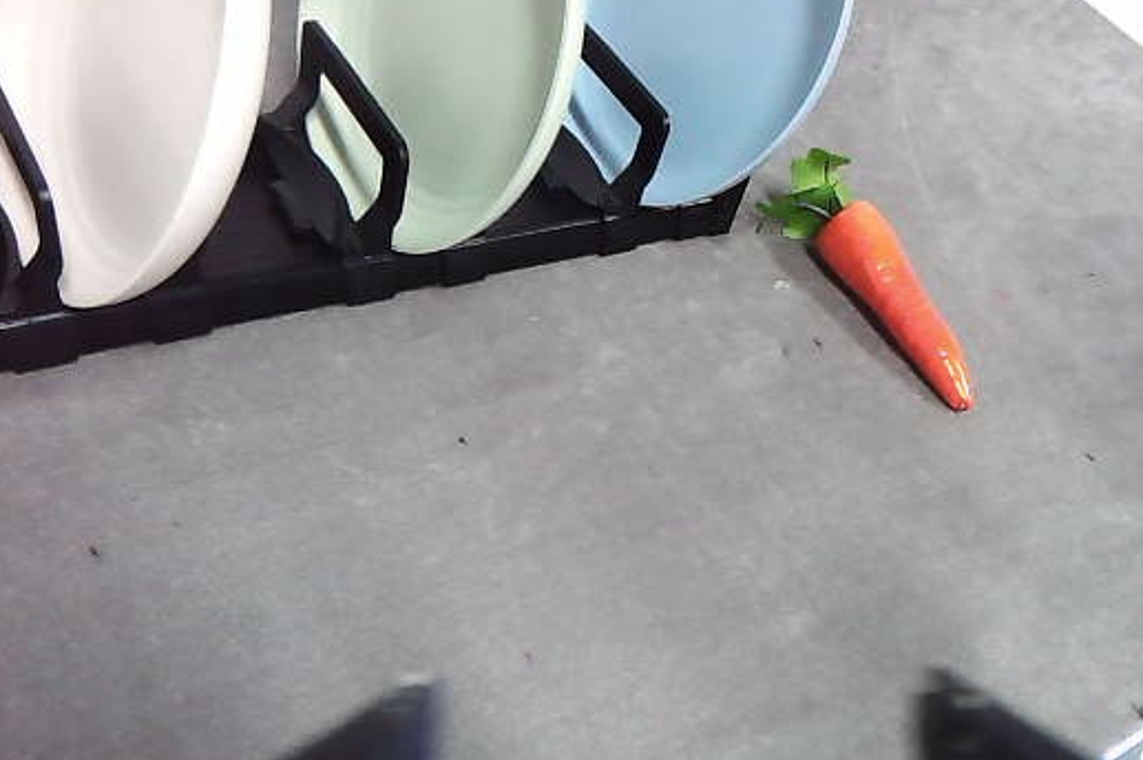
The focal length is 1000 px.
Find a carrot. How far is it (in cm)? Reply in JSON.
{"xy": [854, 237], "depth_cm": 56.9}
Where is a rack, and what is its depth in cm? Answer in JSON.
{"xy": [284, 248], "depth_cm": 46.5}
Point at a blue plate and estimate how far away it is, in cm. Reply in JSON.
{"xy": [737, 49], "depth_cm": 53.0}
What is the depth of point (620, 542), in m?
0.429
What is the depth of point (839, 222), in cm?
57.4
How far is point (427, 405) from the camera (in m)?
0.445
